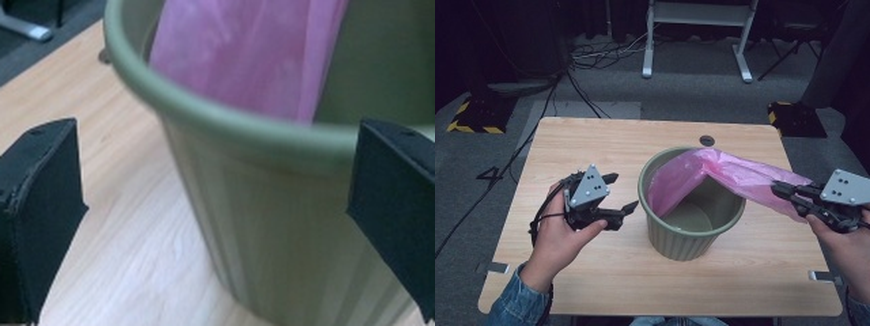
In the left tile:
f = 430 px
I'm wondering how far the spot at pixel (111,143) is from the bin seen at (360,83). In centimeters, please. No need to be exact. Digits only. 23
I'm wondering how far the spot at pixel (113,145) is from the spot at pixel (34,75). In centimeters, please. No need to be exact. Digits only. 18
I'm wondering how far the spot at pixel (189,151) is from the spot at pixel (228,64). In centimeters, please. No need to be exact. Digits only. 5
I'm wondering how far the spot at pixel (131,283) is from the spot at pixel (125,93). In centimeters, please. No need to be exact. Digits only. 23
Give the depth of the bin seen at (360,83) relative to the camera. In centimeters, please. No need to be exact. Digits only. 31
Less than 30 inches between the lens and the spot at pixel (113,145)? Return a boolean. True
